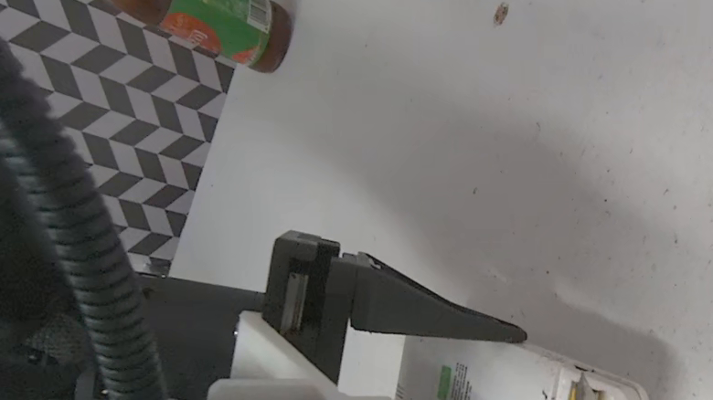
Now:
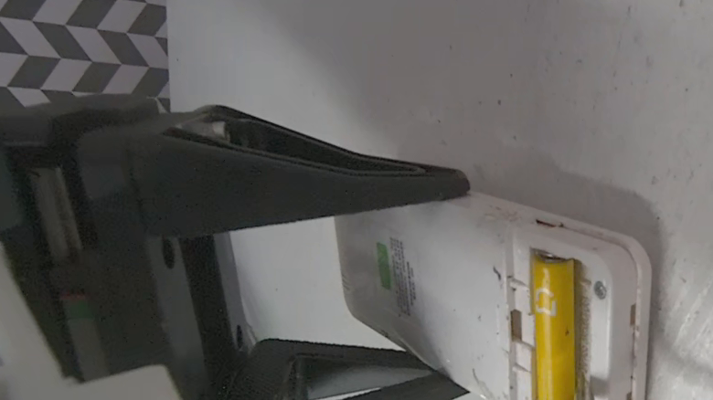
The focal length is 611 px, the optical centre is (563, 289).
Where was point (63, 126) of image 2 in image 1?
[330, 247]
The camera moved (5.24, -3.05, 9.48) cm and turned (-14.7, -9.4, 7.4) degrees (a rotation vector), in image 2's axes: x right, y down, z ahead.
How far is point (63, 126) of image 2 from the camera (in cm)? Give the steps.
Same point in image 1: (330, 247)
Lens distortion: small, but non-square pixels can throw off triangulation
Depth by eye ≈ 12.8 cm
